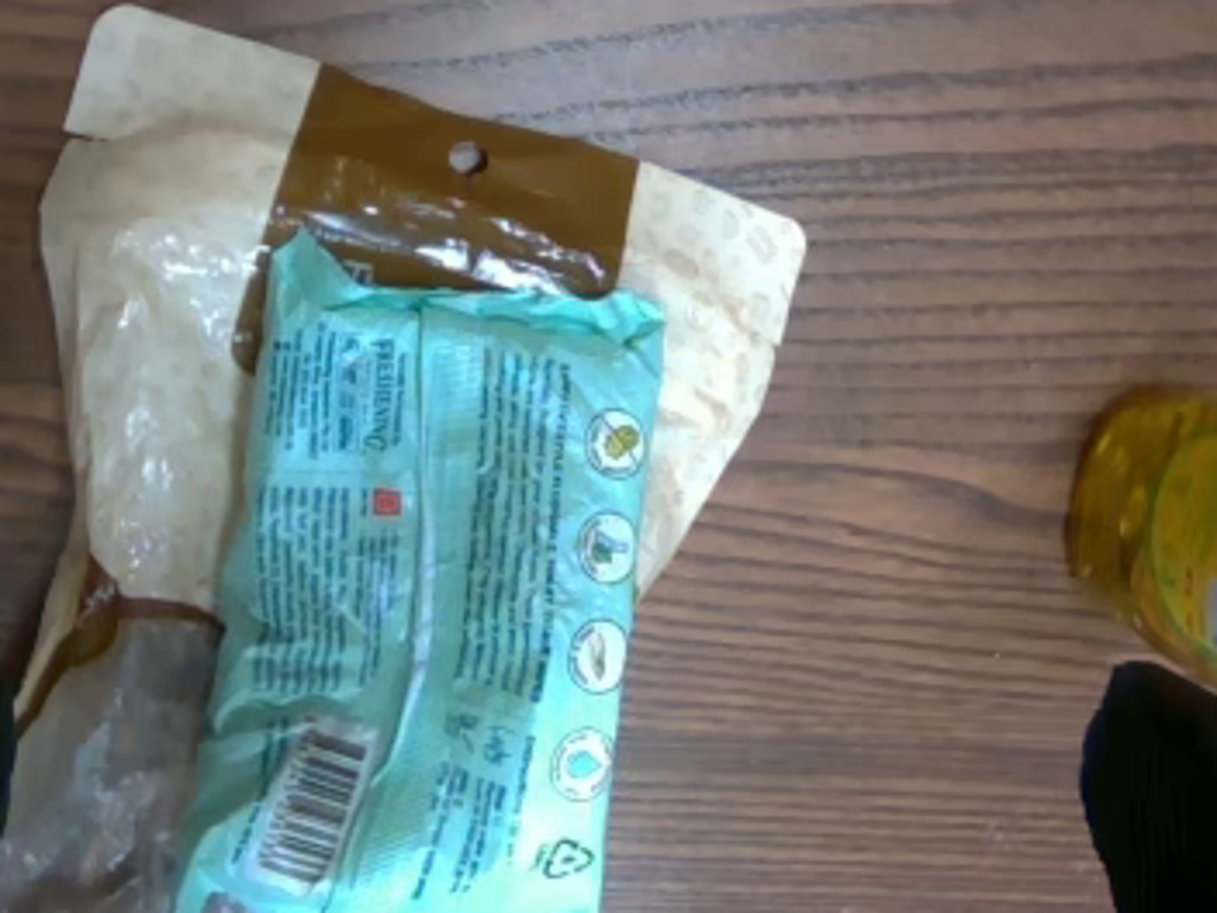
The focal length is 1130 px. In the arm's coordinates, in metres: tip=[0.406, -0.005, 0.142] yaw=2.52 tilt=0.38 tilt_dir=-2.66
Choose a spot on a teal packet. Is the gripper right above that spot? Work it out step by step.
Teal packet: at (447, 437)
Going straight down, the gripper lands at: (420, 434)
Offset right in the image ≈ 0.006 m
Offset up in the image ≈ -0.001 m
Image right, in the arm's axes = (cos(yaw), sin(yaw)) = (cos(2.52), sin(2.52)) = (-0.813, 0.582)
Image up, in the arm's axes = (-sin(yaw), cos(yaw)) = (-0.582, -0.813)
Move = offset right * image right + offset up * image up = 0.006 * (-0.813, 0.582) + (-0.001) * (-0.582, -0.813) = (-0.004, 0.004) m
Goal = tip + move = (0.406, -0.005) + (-0.004, 0.004) = (0.402, -0.001) m
Length of the move = sqrt((-0.004)^2 + 0.004^2) = 0.006 m
Lined up (within 0.02 m)? 0.006 < 0.02, so yes
